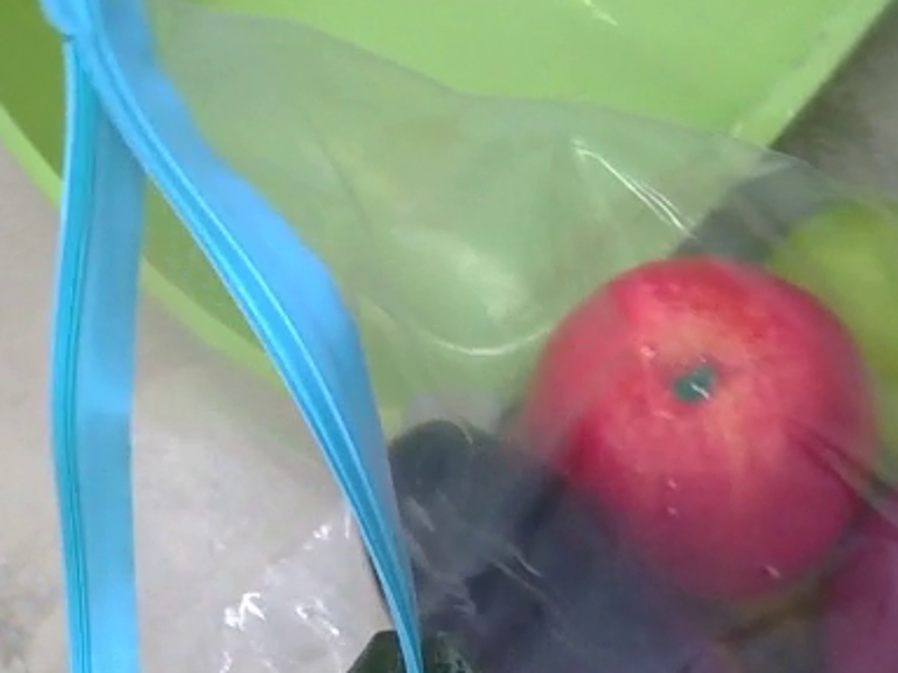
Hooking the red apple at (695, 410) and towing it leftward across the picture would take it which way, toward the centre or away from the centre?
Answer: Toward the centre
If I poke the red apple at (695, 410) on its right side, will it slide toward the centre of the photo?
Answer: Yes
